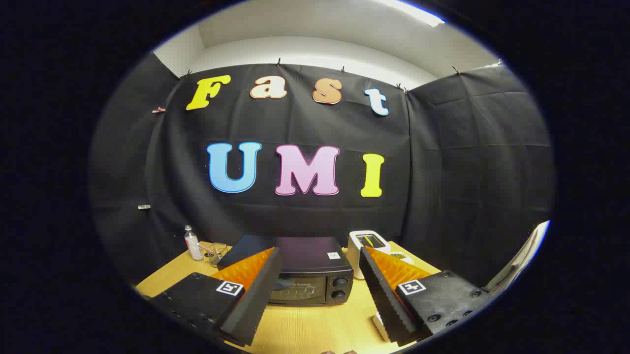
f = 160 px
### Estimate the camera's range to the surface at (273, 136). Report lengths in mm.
832

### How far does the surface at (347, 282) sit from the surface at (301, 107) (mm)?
979

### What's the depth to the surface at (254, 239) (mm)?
447

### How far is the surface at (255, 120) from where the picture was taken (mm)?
799

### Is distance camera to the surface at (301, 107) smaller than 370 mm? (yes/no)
No.

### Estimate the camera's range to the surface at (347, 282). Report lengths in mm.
295

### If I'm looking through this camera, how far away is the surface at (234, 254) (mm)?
330

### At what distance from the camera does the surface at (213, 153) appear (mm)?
744

